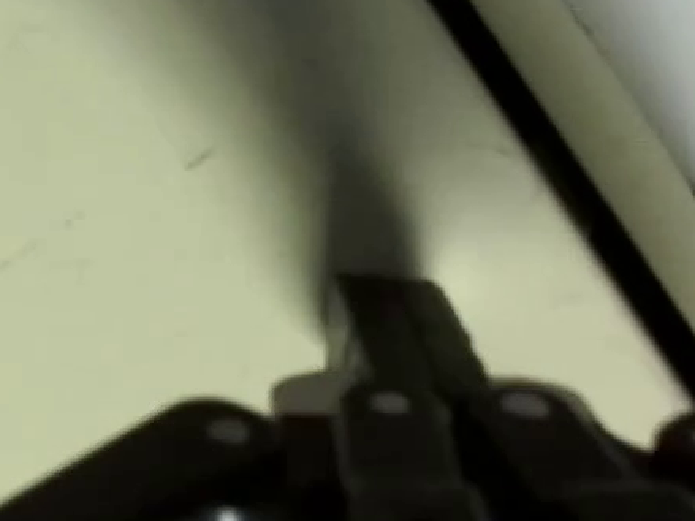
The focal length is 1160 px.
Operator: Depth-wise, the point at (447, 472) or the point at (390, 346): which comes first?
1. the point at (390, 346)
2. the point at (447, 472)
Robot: 2. the point at (447, 472)
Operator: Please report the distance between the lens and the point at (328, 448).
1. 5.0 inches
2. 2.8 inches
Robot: 1. 5.0 inches
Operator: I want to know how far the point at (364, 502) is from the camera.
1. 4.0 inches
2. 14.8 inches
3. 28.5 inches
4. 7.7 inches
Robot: 1. 4.0 inches
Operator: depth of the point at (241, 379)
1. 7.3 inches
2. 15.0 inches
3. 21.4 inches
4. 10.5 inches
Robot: 1. 7.3 inches
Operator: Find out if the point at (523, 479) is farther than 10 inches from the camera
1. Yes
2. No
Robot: 2. No
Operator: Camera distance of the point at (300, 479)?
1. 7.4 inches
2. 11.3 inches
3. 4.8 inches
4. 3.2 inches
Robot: 3. 4.8 inches
